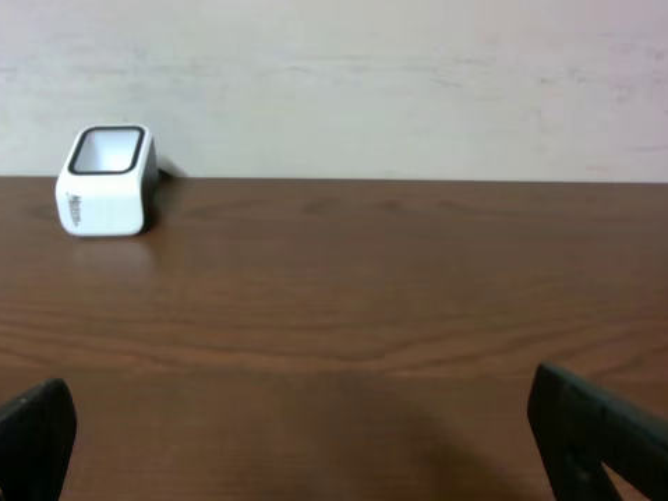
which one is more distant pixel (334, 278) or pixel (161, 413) Pixel (334, 278).
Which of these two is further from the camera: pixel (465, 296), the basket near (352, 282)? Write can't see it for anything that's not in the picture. can't see it
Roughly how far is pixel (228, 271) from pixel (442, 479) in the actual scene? 25.1 centimetres.
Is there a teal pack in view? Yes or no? No.
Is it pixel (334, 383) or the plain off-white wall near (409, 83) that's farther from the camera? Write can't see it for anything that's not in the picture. The plain off-white wall near (409, 83).
